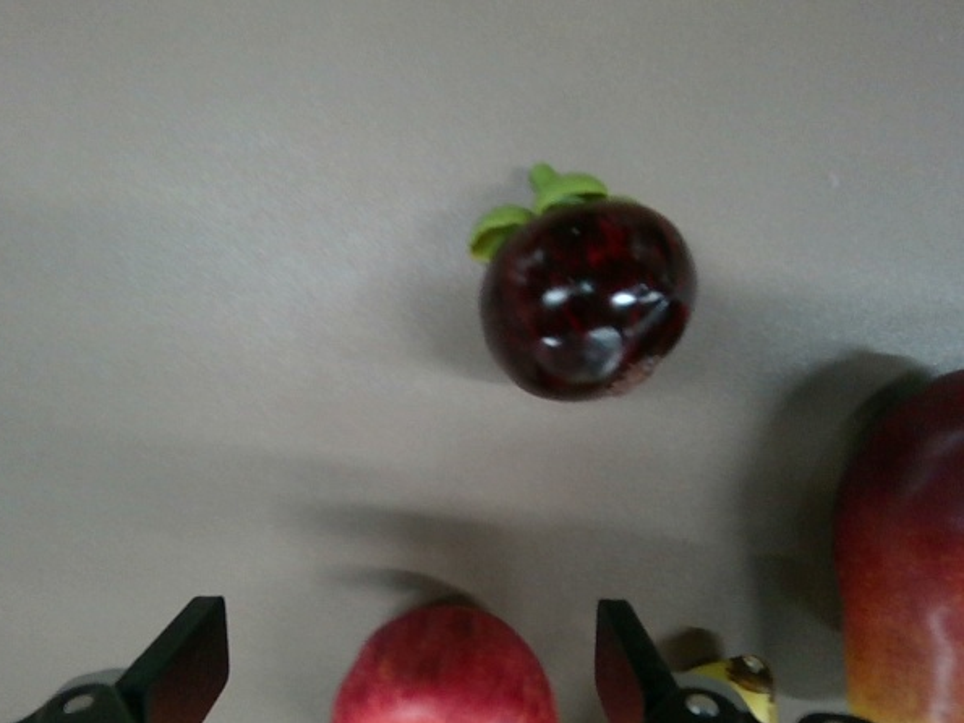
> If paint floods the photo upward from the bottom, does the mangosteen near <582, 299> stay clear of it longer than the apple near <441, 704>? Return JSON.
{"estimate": "yes"}
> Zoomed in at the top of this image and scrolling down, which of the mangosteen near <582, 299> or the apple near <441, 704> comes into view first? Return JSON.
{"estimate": "the mangosteen"}
